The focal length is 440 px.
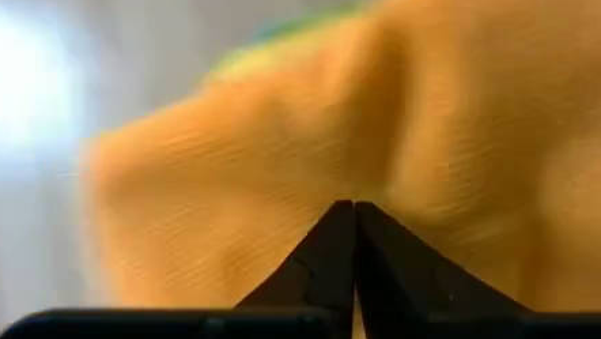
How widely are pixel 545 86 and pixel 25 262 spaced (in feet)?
0.769

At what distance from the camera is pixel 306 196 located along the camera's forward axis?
117 mm

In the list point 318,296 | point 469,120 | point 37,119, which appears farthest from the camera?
point 37,119

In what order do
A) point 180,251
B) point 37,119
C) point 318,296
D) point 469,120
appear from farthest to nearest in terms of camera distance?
point 37,119
point 180,251
point 469,120
point 318,296

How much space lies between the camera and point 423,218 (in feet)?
0.361

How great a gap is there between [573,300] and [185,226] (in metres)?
0.104

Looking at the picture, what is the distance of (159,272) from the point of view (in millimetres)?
128

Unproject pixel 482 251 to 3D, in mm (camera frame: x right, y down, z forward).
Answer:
(46, 21, 110)

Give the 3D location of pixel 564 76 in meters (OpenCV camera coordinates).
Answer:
(0.067, -0.023, 0.106)

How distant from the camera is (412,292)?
0.210 ft

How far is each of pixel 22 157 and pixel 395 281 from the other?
207 mm

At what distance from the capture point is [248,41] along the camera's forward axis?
165mm

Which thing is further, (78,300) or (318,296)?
(78,300)

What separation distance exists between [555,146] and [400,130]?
40mm

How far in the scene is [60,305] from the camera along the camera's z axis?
214 mm

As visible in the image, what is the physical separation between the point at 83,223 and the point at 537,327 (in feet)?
0.675

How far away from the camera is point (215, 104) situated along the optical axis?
12.1cm

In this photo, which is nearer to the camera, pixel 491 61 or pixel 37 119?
pixel 491 61

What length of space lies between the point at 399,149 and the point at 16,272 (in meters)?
0.205

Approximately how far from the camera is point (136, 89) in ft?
0.609

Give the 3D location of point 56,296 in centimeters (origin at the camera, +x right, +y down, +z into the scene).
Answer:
(-11.5, 5.9, 21.5)

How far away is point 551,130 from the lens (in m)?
0.108

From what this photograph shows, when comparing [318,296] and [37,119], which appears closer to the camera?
[318,296]
